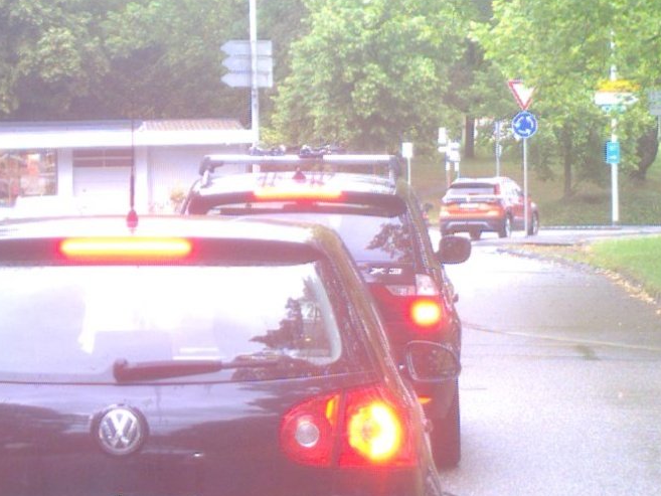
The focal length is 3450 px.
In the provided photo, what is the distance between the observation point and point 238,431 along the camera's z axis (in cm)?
888

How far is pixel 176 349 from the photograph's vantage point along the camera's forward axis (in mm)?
9003

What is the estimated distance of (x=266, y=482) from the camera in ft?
28.9

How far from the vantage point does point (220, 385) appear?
29.2ft

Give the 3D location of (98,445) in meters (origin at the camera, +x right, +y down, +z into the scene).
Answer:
(-0.59, 0.50, 8.80)

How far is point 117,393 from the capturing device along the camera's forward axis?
28.9ft

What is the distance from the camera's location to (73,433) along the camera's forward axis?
8.85 metres

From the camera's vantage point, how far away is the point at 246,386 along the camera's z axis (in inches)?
353

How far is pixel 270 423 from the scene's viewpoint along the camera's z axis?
28.8 ft

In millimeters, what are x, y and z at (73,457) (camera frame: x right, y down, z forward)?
(-650, 526, 8747)

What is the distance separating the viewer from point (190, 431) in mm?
8797
